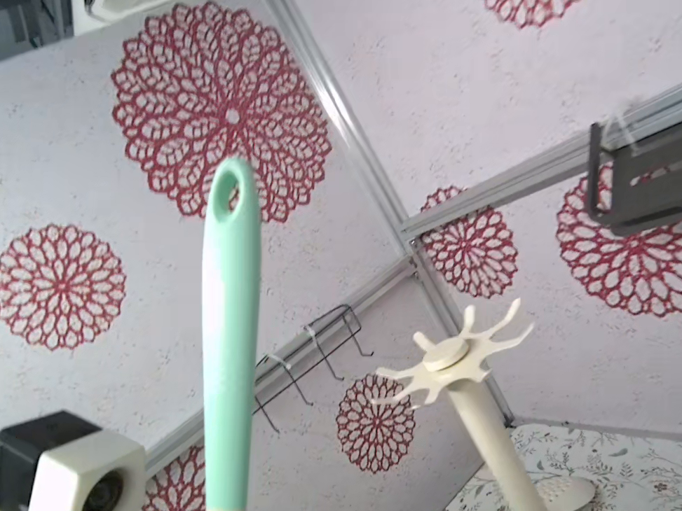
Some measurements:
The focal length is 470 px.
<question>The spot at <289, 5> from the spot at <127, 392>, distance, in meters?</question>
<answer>About 0.691 m.</answer>
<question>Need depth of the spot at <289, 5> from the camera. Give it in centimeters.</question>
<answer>About 91.0 cm.</answer>
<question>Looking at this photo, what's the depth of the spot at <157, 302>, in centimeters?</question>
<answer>About 72.6 cm.</answer>
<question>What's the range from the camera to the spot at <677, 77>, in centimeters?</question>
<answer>About 52.3 cm.</answer>
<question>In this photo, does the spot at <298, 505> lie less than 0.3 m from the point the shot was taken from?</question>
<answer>No.</answer>
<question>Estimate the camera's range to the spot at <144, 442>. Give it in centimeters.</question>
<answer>About 67.7 cm.</answer>
